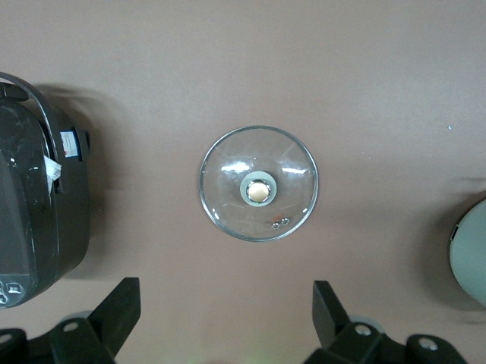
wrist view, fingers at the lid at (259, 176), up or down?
Go up.
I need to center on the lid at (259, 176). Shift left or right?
Right.
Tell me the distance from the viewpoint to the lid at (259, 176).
Depth: 55.8 cm.
